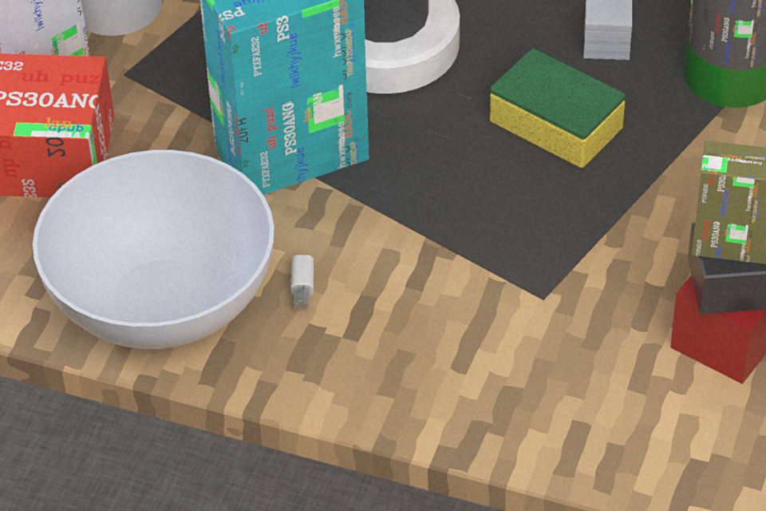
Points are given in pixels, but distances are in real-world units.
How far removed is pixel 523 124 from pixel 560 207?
0.079 m

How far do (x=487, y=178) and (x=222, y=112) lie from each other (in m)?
0.209

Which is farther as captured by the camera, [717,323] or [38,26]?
[38,26]

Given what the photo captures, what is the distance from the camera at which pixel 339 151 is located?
5.952ft

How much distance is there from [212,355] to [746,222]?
1.286 feet

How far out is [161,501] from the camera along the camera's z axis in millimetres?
2791

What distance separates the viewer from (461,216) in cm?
179.3

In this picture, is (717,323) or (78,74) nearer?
(717,323)

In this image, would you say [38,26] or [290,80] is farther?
[38,26]

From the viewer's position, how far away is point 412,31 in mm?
1874

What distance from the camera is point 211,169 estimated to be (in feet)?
5.738

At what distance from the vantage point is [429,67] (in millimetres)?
1874

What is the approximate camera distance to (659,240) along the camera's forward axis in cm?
177.4

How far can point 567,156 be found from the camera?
182.5 cm

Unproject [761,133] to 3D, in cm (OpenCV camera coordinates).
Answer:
(29.2, -9.4, 184.8)

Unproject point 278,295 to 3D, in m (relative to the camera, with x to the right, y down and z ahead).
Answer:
(-0.076, 0.029, 1.745)

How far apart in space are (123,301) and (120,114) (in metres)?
0.200

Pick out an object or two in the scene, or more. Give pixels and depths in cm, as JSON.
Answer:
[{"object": "sponge", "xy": [557, 107], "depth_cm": 181.8}, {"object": "bowl", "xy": [154, 247], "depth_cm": 177.0}]
